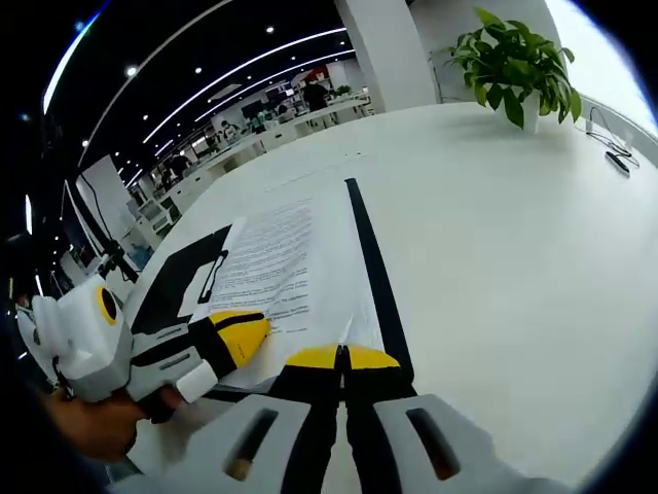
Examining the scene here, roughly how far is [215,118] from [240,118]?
75.0 centimetres

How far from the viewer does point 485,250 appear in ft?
0.53

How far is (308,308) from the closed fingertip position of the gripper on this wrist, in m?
0.05

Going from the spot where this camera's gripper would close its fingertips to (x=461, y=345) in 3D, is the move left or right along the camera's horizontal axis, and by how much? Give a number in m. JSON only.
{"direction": "right", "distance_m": 0.077}

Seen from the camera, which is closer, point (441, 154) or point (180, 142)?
point (441, 154)

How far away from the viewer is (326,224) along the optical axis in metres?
0.25

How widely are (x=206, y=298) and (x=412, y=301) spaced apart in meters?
0.23

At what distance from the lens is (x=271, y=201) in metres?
0.40

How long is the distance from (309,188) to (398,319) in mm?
300

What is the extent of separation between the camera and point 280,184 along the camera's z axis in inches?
18.37

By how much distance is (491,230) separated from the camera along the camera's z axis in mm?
175

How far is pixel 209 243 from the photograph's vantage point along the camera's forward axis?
14.69 inches

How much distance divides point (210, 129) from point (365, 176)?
6472 millimetres

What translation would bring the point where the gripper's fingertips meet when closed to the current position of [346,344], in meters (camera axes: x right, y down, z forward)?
(0.002, -0.002, 0.007)

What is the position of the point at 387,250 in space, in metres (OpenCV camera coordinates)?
(0.047, -0.002, 0.204)

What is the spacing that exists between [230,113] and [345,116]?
3.52 m

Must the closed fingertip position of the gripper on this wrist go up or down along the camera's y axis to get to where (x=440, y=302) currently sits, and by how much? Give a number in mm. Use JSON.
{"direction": "up", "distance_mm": 25}

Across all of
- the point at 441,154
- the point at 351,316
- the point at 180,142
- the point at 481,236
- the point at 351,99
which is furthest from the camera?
the point at 180,142

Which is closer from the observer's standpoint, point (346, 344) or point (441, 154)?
point (346, 344)

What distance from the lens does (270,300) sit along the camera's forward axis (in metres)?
0.19

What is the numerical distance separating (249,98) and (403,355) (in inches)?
274.77

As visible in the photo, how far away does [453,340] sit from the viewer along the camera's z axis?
0.12 m

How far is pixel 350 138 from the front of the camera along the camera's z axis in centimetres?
60.4

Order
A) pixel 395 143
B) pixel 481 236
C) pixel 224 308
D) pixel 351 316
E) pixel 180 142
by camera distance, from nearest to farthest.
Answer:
pixel 351 316, pixel 481 236, pixel 224 308, pixel 395 143, pixel 180 142

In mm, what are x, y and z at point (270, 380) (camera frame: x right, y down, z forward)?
(-46, 88, 127)

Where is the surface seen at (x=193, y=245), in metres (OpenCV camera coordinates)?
(-0.319, -0.016, 0.406)

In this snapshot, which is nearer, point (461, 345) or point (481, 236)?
point (461, 345)
